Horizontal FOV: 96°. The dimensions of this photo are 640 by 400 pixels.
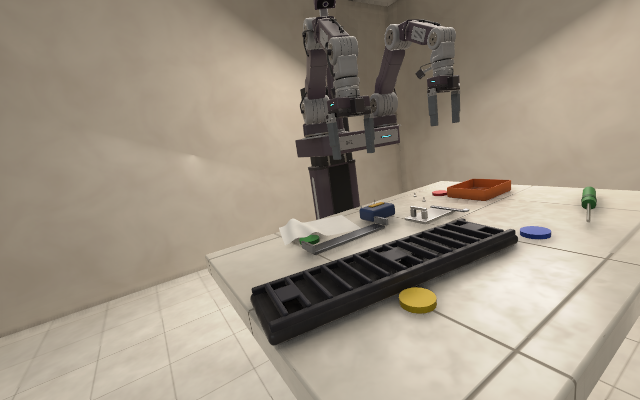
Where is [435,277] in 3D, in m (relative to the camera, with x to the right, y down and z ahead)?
(0.190, 0.128, 0.475)

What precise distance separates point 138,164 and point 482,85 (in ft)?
10.634

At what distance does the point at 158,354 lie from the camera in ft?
5.239

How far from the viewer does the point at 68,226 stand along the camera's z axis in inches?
84.40

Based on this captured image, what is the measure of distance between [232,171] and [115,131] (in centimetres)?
94.7

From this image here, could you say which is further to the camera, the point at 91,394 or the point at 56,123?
the point at 56,123

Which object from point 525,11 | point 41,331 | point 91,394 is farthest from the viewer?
point 525,11

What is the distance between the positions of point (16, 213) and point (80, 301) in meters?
0.770

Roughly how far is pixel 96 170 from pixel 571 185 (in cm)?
385.2

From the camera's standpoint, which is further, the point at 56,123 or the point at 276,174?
the point at 276,174

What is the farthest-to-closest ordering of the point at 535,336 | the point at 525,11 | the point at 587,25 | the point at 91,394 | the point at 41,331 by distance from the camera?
the point at 525,11 → the point at 587,25 → the point at 41,331 → the point at 91,394 → the point at 535,336

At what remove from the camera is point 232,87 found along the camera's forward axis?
267.4 centimetres

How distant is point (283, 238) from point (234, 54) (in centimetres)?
245.6

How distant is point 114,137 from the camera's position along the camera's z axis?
88.13 inches

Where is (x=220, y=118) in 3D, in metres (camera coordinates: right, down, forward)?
(-0.913, -0.748, 2.645)

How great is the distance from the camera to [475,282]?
450 mm

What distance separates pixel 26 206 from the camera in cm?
201.2

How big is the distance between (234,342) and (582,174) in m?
2.924

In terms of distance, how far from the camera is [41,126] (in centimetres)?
201.2

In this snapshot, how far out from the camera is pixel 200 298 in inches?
84.92

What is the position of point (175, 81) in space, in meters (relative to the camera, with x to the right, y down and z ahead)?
(-1.214, -0.995, 2.422)

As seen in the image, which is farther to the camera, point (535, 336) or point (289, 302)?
point (289, 302)

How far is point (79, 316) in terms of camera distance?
2.150 m
